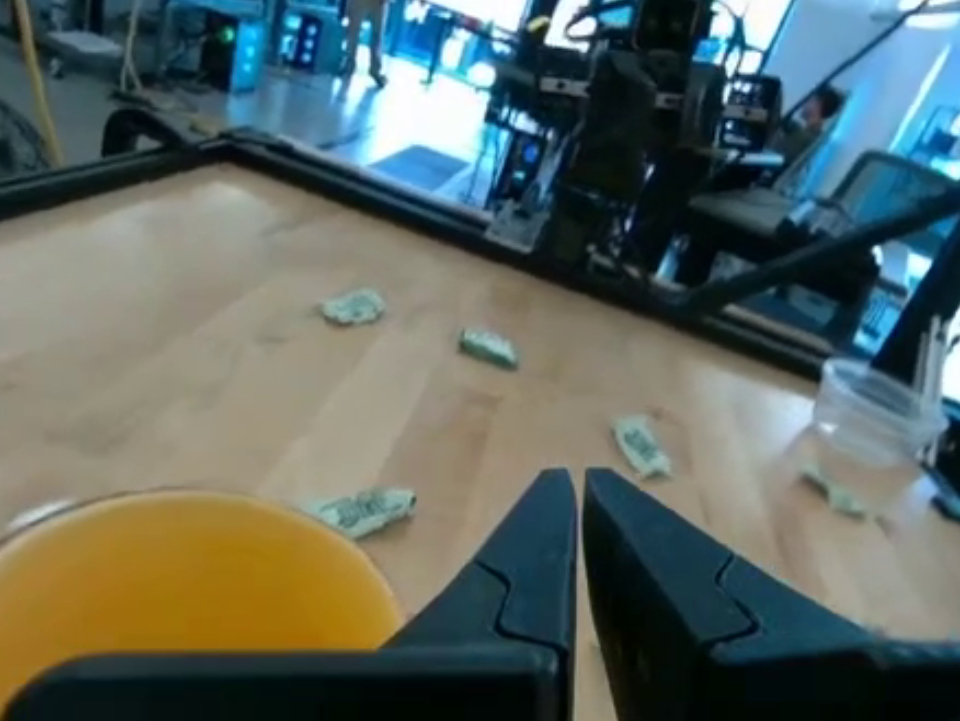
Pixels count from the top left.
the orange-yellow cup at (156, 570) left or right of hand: Left.
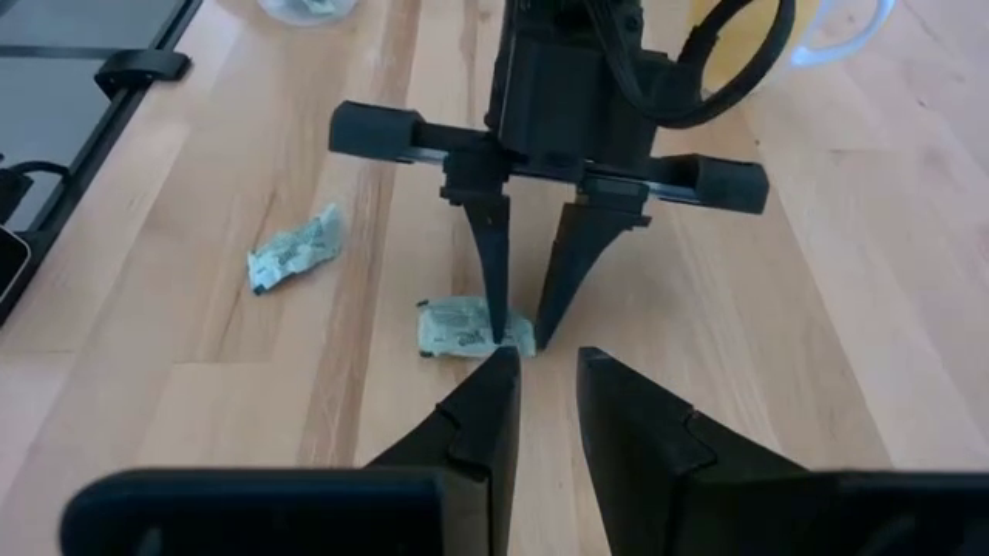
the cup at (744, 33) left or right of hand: Right.
